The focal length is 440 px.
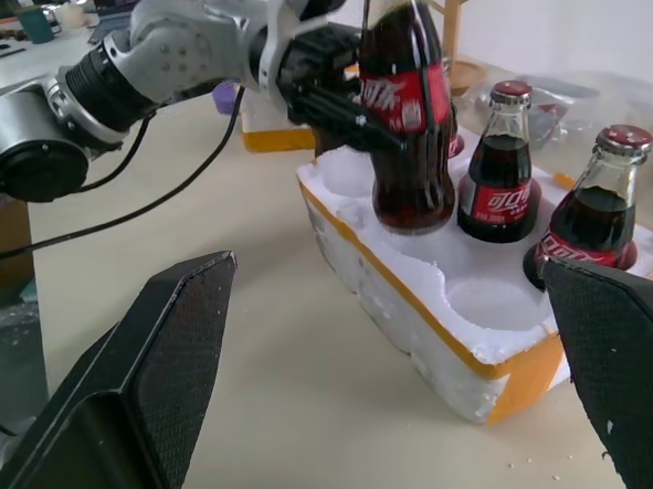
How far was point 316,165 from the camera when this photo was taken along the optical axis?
39.3 centimetres

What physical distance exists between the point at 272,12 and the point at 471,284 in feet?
0.741

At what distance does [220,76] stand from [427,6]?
15.0 cm

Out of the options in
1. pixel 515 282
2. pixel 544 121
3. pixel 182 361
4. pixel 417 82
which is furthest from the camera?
pixel 544 121

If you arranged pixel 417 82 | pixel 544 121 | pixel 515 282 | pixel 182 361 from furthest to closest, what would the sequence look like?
pixel 544 121
pixel 515 282
pixel 417 82
pixel 182 361

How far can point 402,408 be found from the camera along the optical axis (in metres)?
0.324

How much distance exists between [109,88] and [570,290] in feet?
1.043

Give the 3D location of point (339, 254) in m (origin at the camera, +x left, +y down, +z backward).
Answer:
(-0.012, 0.009, -0.383)

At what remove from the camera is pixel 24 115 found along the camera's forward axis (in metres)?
0.303

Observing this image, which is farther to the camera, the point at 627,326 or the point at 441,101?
the point at 441,101

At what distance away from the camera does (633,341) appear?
0.231 ft

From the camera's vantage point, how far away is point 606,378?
7.8cm

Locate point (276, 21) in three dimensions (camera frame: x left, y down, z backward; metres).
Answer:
(0.031, -0.139, -0.270)

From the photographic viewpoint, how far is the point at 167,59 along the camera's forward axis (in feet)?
0.962

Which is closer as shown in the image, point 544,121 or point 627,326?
point 627,326

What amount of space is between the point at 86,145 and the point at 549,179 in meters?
0.362

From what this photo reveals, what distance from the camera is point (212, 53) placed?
0.980 ft

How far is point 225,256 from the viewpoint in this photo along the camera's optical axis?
9.7 cm

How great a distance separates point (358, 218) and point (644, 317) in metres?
0.268

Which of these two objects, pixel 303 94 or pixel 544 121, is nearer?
pixel 303 94

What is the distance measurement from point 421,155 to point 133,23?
21.3cm

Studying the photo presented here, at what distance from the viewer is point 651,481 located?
0.220ft

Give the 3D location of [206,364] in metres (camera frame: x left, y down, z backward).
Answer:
(0.022, 0.023, -0.081)
